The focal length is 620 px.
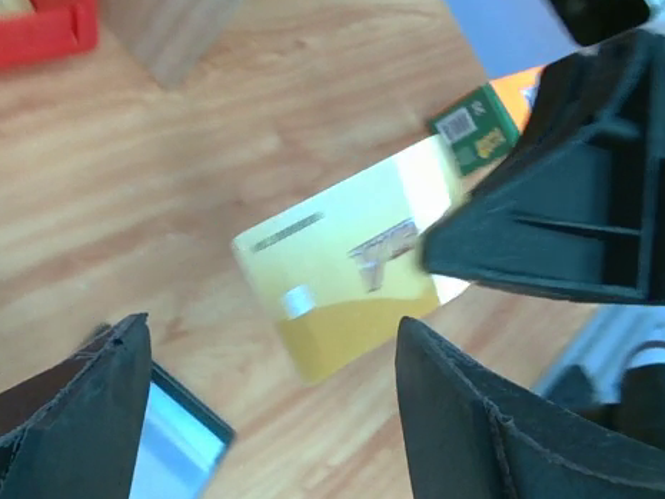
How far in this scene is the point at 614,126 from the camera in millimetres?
229

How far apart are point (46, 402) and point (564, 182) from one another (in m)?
0.196

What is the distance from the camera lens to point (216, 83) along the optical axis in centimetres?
46.3

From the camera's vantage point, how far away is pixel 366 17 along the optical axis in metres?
0.618

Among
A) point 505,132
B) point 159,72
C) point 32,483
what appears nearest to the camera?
point 32,483

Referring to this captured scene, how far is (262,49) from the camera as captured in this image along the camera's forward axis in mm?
508

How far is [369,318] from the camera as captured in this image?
206 mm

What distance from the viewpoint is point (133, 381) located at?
124mm

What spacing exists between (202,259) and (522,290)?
23.2 cm

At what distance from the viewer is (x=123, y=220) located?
375mm

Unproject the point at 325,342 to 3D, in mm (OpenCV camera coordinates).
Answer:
(-3, 30, 199)

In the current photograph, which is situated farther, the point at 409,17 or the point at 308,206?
the point at 409,17

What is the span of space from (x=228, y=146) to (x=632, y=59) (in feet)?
0.935

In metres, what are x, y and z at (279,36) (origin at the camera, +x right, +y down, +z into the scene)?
(-0.046, -0.182, 0.527)

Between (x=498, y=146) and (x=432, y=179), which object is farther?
(x=498, y=146)

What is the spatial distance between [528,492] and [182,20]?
376mm

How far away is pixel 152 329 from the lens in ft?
1.192

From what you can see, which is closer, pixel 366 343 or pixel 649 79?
pixel 366 343

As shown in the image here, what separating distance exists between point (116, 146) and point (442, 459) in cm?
34.0

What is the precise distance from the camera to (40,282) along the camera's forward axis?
0.330m

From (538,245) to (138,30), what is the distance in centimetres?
30.9

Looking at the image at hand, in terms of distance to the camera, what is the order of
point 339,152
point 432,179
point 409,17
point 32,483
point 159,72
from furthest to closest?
1. point 409,17
2. point 339,152
3. point 159,72
4. point 432,179
5. point 32,483

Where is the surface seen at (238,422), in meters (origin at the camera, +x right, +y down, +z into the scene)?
(-0.059, 0.107, 0.378)
